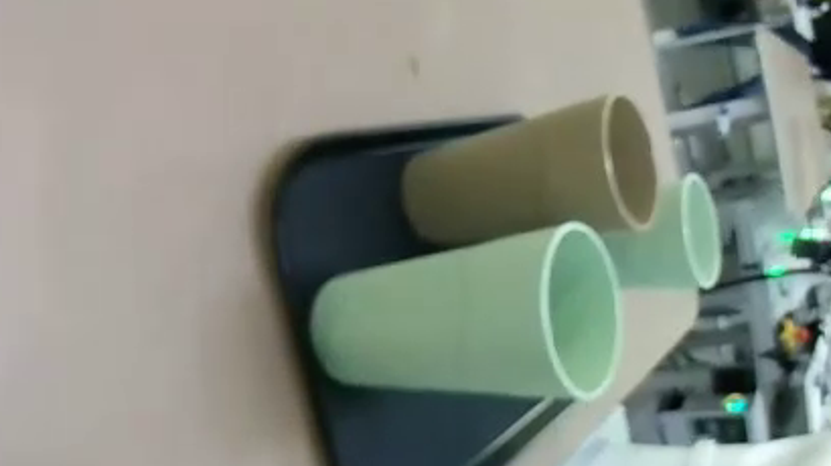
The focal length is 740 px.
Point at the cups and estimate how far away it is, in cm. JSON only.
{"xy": [459, 321], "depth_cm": 35.3}
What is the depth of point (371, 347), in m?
0.39
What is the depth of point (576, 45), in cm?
79.3
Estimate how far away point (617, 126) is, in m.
0.47
